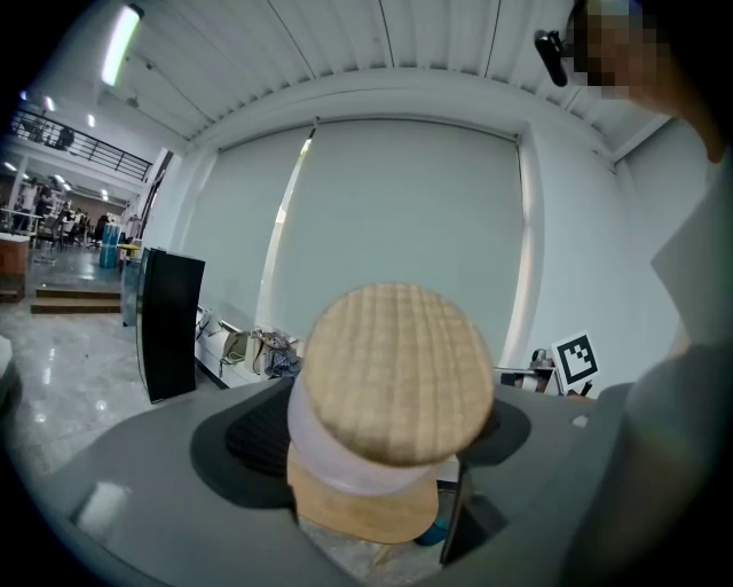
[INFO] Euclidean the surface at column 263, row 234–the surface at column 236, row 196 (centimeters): 73.1
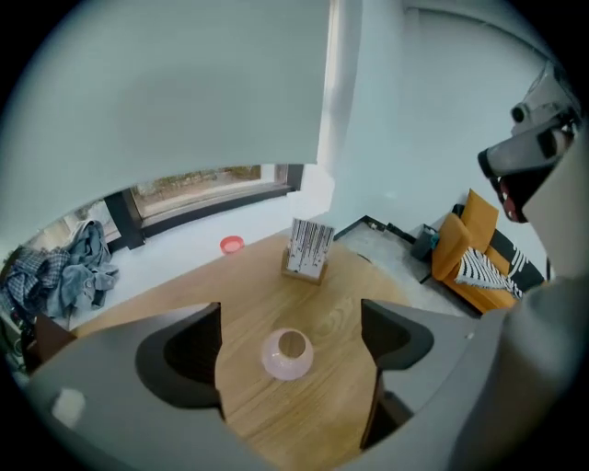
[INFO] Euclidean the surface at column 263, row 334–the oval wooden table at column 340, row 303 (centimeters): 16.9
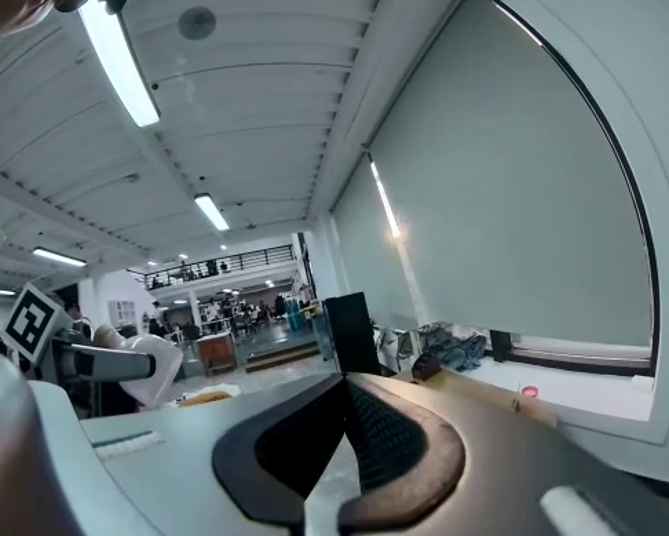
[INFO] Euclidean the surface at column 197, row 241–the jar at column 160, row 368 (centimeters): 479.7
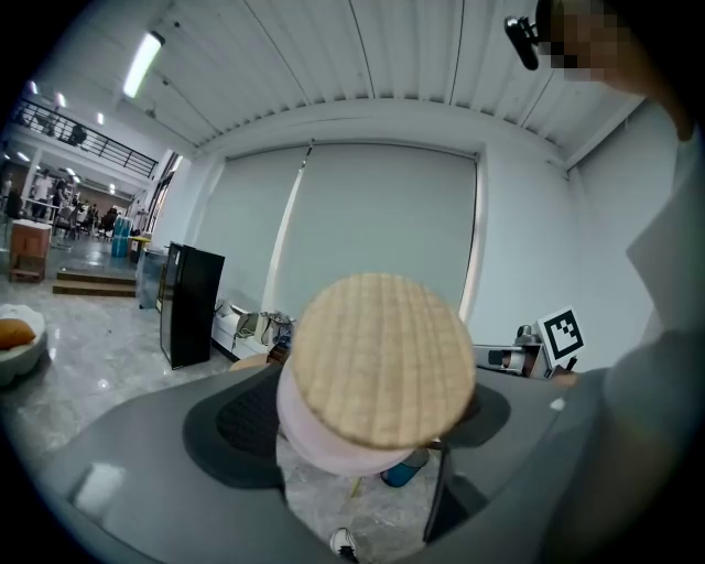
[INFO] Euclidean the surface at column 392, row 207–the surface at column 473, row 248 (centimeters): 73.1
